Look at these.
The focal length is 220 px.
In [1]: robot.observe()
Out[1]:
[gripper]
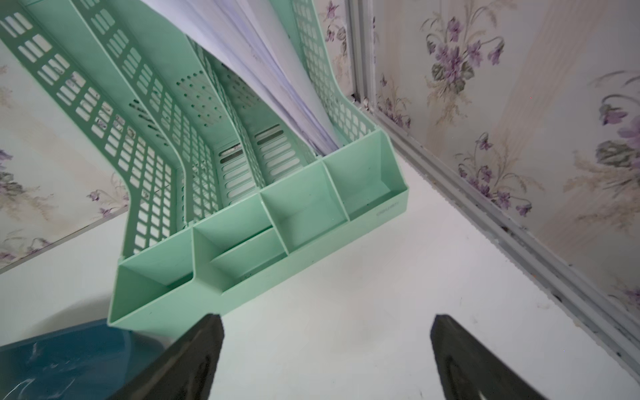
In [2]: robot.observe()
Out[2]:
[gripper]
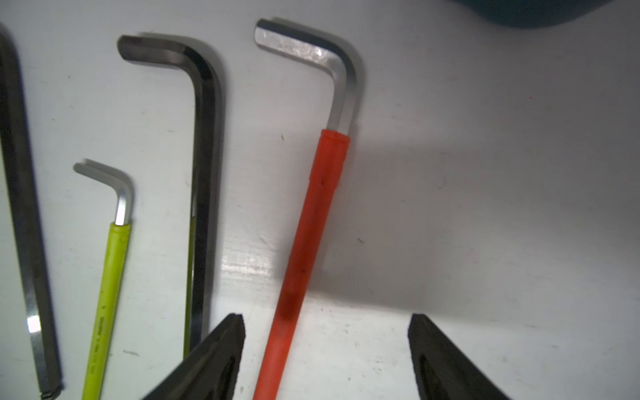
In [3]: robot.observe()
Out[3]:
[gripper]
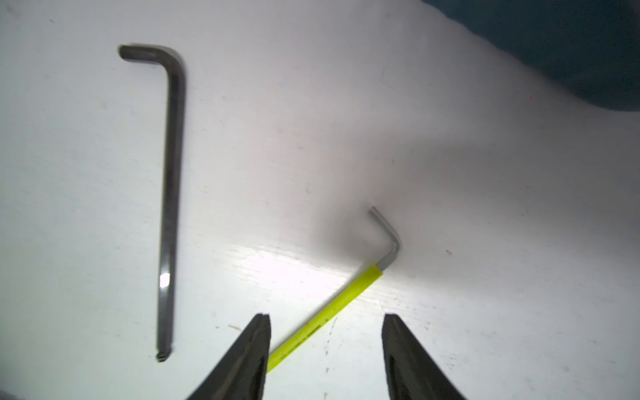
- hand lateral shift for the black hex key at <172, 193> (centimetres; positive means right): -10
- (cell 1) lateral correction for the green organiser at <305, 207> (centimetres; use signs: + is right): -2
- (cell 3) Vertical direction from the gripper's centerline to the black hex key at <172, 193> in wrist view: up
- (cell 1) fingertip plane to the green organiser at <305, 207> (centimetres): 21
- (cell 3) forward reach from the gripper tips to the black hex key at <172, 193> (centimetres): 7
